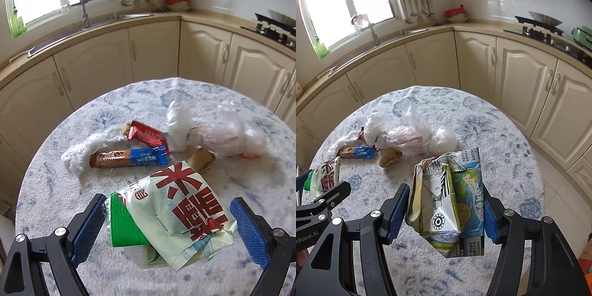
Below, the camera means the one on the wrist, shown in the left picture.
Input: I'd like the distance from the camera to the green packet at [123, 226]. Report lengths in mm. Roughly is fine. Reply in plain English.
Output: The range from the camera to the green packet at [123, 226] is 95 mm.
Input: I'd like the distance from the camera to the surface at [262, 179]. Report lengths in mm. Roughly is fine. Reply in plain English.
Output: The range from the camera to the surface at [262, 179] is 198 mm.
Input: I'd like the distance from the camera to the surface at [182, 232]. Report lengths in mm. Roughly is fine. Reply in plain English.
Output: The range from the camera to the surface at [182, 232] is 89 mm.
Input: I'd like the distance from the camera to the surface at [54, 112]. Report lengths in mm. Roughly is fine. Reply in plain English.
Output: The range from the camera to the surface at [54, 112] is 757 mm.
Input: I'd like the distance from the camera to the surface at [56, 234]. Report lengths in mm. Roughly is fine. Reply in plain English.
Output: The range from the camera to the surface at [56, 234] is 68 mm.
